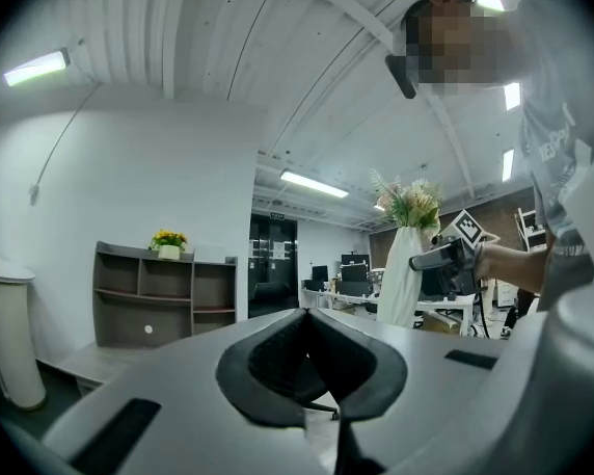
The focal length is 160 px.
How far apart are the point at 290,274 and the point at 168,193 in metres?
3.514

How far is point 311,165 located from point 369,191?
1.614m

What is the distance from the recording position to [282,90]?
3.941 feet

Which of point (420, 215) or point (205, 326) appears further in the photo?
point (205, 326)

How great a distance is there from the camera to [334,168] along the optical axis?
2483mm

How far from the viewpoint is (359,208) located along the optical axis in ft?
13.210

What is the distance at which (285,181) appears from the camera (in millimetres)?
2790

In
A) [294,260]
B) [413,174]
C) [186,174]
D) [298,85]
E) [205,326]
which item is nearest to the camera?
[205,326]

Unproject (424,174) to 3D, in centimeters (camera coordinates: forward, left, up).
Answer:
(235.8, -246.0, 122.7)

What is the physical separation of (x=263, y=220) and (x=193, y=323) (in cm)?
340.3

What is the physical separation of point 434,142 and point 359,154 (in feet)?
3.885

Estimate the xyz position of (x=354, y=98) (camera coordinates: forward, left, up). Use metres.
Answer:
(1.223, -0.577, 1.450)

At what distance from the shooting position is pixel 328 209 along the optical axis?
3.747 metres

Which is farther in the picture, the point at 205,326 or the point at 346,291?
the point at 346,291

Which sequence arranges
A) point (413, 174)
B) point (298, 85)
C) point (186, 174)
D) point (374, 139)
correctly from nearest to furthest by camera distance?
point (186, 174)
point (298, 85)
point (374, 139)
point (413, 174)

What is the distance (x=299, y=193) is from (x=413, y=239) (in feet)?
10.425

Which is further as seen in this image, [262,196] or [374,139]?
[262,196]

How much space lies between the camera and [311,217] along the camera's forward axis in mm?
4291

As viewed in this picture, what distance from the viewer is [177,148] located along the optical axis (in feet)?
3.078

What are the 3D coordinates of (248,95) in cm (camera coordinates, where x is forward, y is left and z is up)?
(122.4, 51.7, 143.6)

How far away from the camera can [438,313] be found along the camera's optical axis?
1533 mm

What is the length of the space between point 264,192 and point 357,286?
2.449 metres

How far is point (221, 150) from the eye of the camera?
1.120 m
